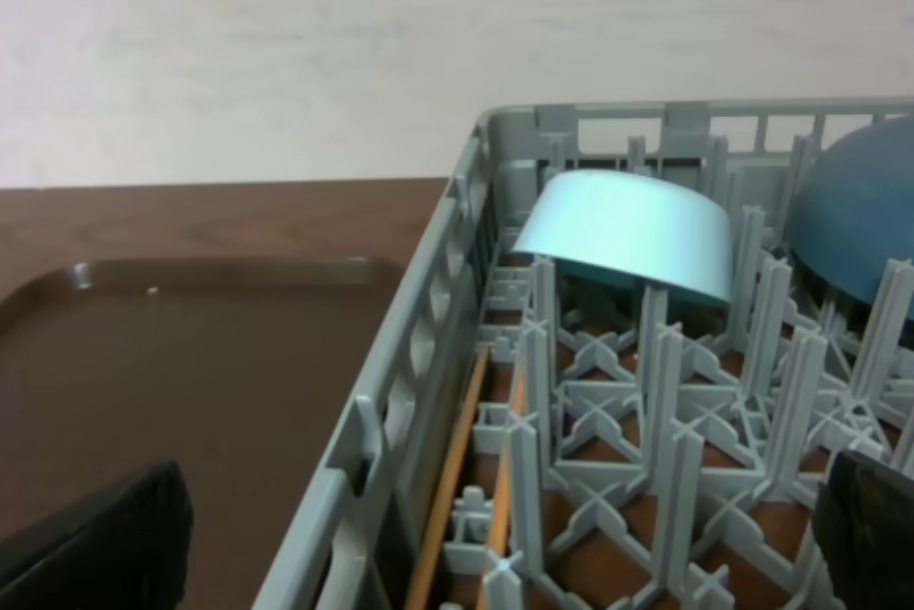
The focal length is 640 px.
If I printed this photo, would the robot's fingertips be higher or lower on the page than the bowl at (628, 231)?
lower
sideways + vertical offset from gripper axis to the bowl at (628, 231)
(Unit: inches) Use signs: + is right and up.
(2.4, -1.2)
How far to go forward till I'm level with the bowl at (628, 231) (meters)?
0.203
